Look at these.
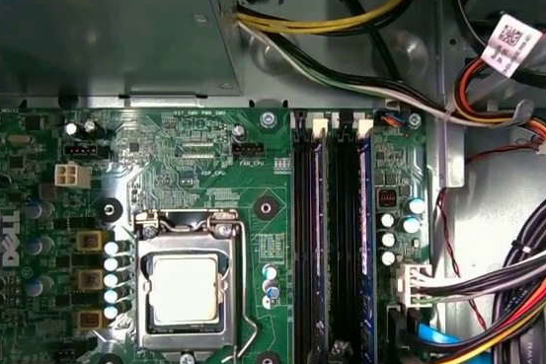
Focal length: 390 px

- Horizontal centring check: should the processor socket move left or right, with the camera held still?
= right
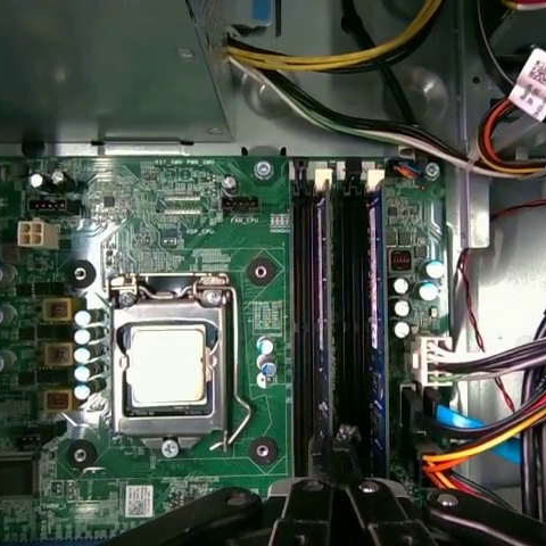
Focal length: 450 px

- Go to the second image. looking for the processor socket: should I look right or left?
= left
